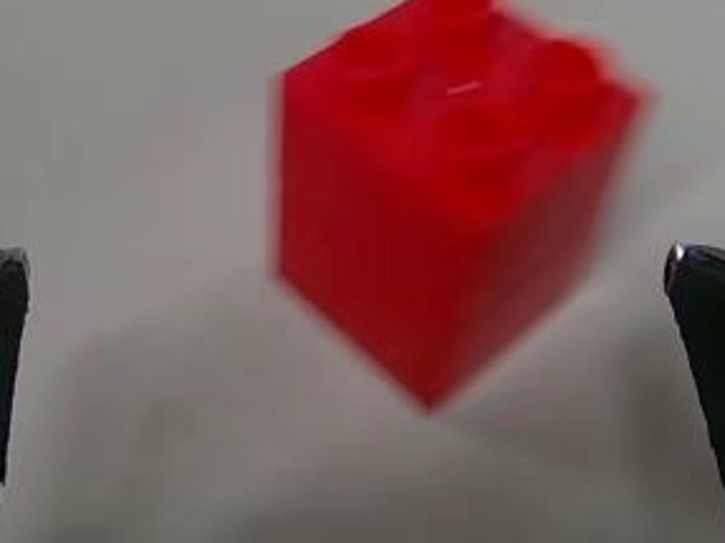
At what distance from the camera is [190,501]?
113mm

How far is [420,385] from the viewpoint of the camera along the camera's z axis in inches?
4.77

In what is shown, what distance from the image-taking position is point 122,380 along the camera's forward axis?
12.1 cm

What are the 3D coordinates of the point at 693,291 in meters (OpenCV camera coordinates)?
(0.032, 0.002, 0.101)

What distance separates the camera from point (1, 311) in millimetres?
89

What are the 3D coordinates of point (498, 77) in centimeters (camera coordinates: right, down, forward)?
(1.5, -2.1, 11.0)

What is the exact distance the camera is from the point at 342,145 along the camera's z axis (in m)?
0.106

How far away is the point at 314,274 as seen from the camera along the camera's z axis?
0.126 m

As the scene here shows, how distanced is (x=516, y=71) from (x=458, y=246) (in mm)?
23

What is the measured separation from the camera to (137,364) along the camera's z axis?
0.403 ft

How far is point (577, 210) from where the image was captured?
0.116 meters

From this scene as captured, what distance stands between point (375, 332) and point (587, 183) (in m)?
0.030

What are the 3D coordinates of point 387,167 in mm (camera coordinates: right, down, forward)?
(2, -11, 102)

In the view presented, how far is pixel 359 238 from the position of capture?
4.47 inches

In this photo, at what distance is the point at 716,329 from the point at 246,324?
0.187 feet
